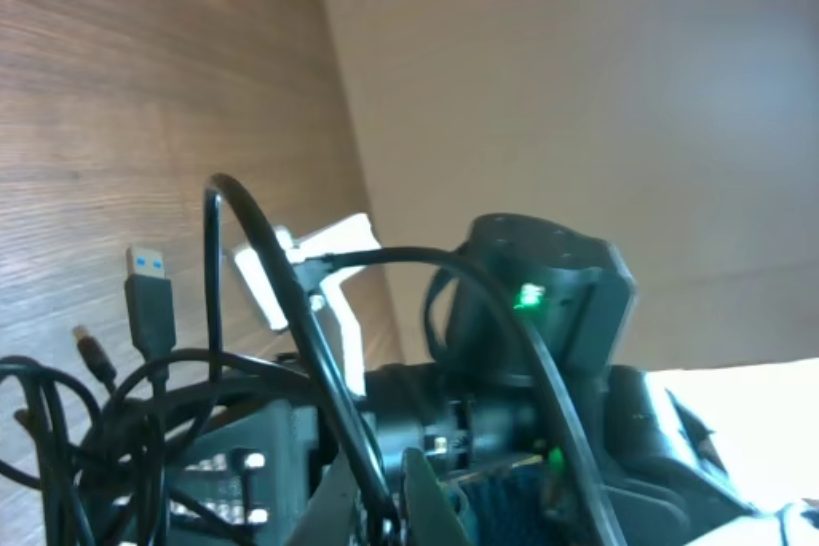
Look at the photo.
**Question:** What's the end-to-end length of the USB plug? Tell me briefly.
**Answer:** It measures roughly 4.2 centimeters.

**Question:** the USB plug how wide
Tell me briefly.
**Answer:** Close to 1.6 centimeters.

